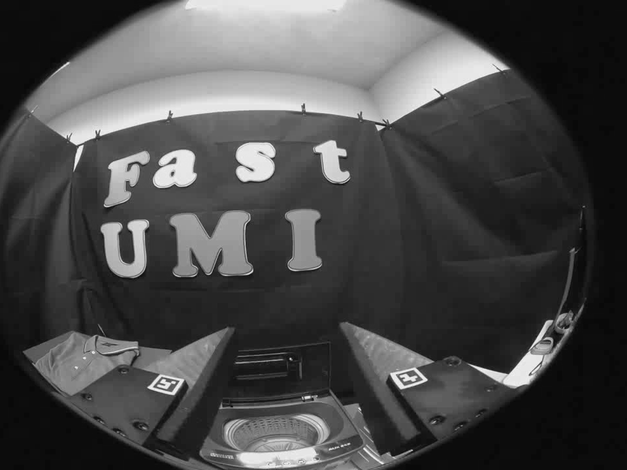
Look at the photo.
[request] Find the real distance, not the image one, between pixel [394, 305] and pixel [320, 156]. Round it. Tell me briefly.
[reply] 103 centimeters
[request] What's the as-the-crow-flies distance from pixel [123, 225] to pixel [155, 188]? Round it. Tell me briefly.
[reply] Somewhere around 28 centimeters.
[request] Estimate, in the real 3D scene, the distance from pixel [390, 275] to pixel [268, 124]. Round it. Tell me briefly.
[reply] approx 118 centimeters
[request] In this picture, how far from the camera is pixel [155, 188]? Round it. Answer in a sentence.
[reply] The depth is 80 centimeters.
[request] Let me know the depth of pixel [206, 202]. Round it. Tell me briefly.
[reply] 87 centimeters from the camera.
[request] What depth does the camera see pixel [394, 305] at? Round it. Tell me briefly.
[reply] Roughly 107 centimeters from the viewpoint.
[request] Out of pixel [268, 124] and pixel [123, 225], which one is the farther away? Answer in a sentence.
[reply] Pixel [268, 124] is more distant.
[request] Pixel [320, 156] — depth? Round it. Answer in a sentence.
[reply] It's roughly 108 centimeters from the lens.
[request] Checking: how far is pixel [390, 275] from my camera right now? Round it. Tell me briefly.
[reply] About 109 centimeters from the camera.
